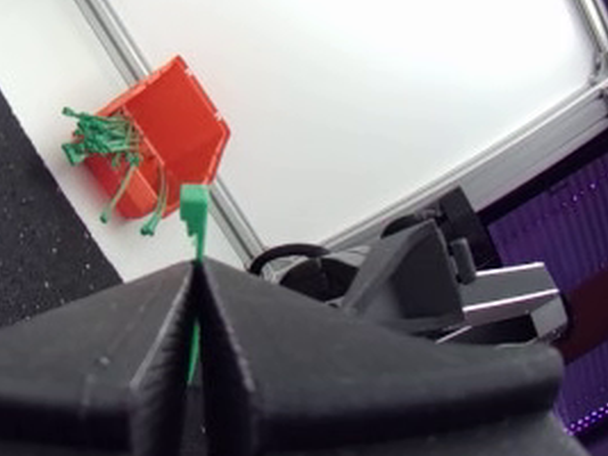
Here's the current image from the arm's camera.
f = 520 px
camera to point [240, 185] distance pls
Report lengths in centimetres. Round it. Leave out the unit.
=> 91
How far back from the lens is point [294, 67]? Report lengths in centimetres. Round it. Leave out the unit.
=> 82
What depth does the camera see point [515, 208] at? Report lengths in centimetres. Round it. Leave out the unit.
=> 267
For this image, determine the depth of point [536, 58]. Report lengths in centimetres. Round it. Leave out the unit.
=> 80
